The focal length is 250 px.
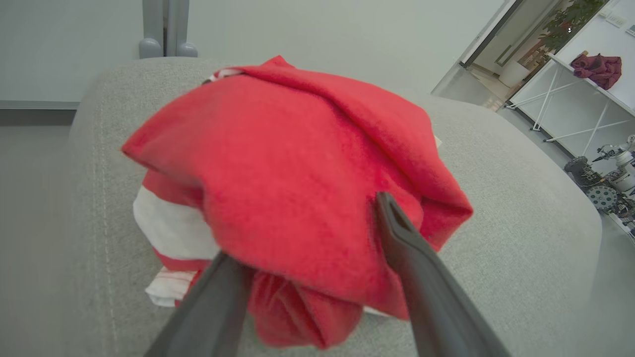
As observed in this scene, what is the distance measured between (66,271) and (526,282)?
415 mm

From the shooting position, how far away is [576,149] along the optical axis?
8.707ft

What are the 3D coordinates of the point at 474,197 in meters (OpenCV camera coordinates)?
(0.217, 0.028, 0.330)

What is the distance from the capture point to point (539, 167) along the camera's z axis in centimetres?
57.1

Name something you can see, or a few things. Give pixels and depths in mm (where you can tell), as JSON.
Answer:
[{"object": "clothing", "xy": [297, 164]}, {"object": "grey seat", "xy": [521, 198], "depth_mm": 400}]

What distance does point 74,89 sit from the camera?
0.477 m

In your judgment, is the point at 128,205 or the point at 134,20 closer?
the point at 128,205

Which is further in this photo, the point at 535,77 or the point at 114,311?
the point at 535,77

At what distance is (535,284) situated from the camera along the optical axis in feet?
0.873

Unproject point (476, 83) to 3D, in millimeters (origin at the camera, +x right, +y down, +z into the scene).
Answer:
(2331, -1375, 3488)

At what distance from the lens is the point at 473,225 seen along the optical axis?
0.284 meters

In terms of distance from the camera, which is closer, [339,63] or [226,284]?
[226,284]

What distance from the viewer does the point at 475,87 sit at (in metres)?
3.269

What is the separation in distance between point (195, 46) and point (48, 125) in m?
0.373

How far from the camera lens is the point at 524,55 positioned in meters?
3.766

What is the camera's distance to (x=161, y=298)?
140 mm

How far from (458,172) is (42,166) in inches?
29.86

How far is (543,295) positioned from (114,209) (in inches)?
16.70
